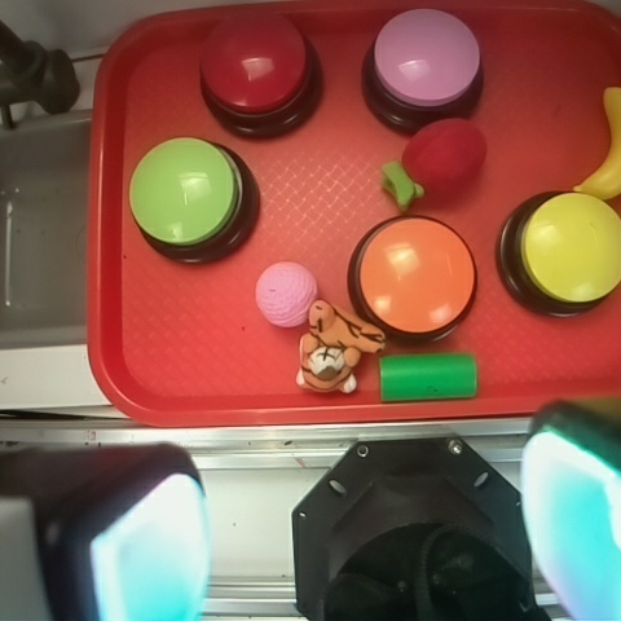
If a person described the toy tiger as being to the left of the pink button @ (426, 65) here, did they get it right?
yes
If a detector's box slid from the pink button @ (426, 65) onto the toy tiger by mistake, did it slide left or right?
left
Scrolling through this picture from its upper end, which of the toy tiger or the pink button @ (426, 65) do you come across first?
the pink button
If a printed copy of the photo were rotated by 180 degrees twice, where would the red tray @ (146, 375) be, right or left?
left
